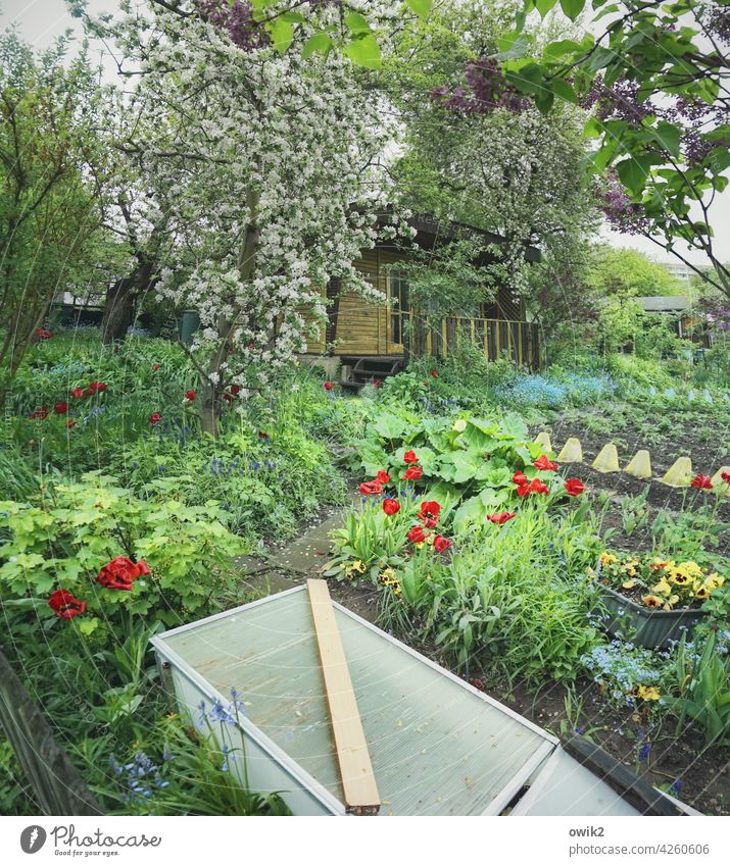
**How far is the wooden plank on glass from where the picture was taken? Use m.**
1.56 m

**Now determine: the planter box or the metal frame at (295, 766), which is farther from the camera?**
The planter box

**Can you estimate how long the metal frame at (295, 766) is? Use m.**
0.95 m

